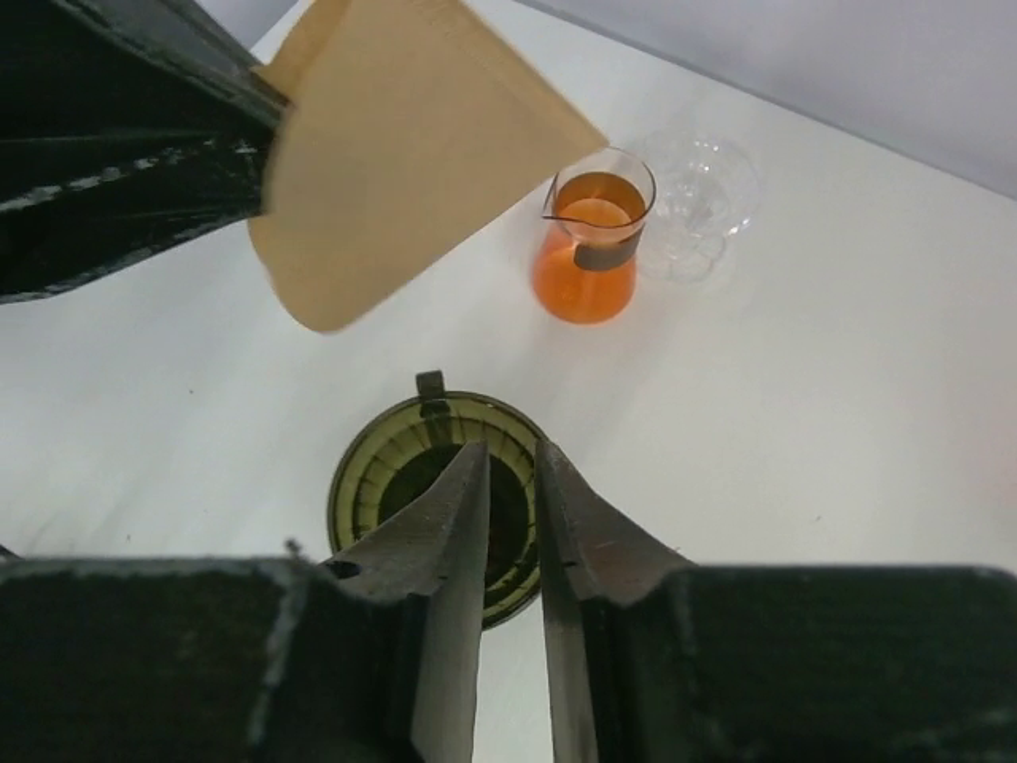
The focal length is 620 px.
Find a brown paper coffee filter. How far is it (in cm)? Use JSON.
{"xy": [421, 127], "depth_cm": 14.3}
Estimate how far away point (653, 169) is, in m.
0.599
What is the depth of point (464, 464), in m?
0.126
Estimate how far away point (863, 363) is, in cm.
52.5
